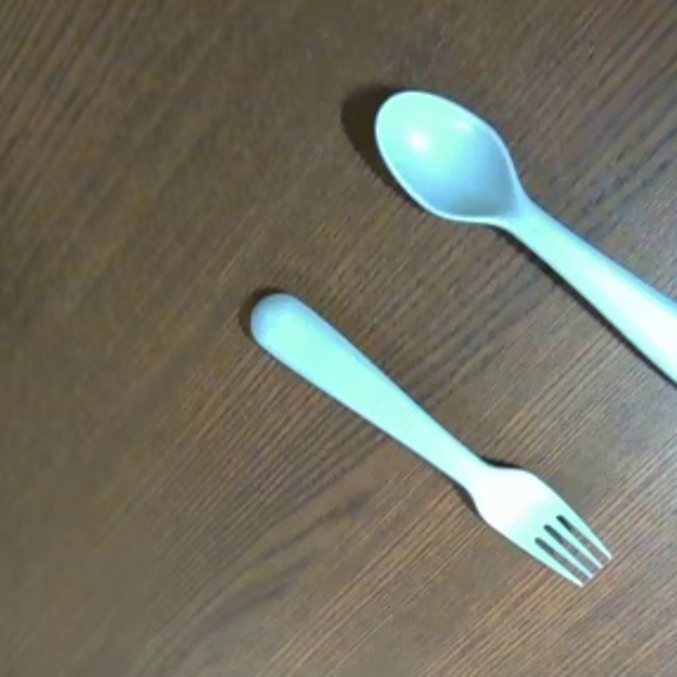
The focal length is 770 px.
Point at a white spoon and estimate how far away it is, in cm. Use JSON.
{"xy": [443, 150], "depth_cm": 25.7}
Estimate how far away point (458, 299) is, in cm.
27.9
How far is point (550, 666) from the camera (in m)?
0.315
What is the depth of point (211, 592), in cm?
32.1
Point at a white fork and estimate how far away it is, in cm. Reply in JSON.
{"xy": [517, 500], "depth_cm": 29.2}
